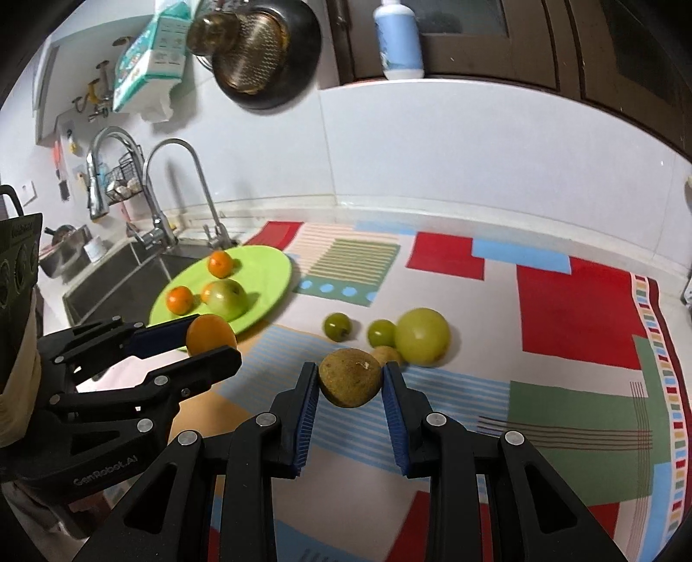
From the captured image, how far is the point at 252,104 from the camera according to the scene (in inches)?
13.76

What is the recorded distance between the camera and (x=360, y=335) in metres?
0.27

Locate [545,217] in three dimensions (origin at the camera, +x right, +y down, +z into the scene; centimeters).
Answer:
(29.0, -11.9, 30.4)

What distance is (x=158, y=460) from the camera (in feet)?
0.17

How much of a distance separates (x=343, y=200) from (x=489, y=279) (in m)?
0.27

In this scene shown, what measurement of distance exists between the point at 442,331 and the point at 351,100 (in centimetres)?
34.4

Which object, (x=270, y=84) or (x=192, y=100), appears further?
(x=192, y=100)

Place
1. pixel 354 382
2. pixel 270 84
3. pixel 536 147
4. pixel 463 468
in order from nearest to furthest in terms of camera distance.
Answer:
pixel 463 468, pixel 354 382, pixel 536 147, pixel 270 84

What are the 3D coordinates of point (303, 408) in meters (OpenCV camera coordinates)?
(-0.016, 0.039, 0.087)

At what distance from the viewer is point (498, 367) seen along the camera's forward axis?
211 mm

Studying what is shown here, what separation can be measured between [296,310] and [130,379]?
0.786 feet

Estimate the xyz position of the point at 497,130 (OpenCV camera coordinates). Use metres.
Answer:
(0.197, -0.222, 0.264)

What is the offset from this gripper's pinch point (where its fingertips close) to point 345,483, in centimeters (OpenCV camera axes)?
(-0.4, 9.5, 2.6)

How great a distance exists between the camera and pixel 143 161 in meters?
0.47

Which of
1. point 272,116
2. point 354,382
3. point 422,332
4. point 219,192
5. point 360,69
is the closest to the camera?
point 354,382

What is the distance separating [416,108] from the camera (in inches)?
11.47

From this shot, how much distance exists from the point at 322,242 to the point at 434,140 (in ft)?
0.78

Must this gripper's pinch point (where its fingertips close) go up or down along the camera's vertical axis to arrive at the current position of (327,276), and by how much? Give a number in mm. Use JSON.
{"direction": "up", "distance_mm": 64}

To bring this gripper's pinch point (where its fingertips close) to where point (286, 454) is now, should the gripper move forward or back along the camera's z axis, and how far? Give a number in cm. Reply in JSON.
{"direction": "back", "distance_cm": 6.2}

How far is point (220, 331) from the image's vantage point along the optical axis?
0.14 meters

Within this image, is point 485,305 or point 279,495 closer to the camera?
point 279,495

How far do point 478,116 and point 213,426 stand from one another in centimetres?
46.6

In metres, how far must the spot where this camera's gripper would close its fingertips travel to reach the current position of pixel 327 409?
0.10

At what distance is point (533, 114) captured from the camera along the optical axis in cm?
22.3

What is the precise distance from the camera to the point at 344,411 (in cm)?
20.3

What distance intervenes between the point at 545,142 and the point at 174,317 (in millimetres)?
560

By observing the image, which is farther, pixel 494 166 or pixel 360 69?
pixel 360 69
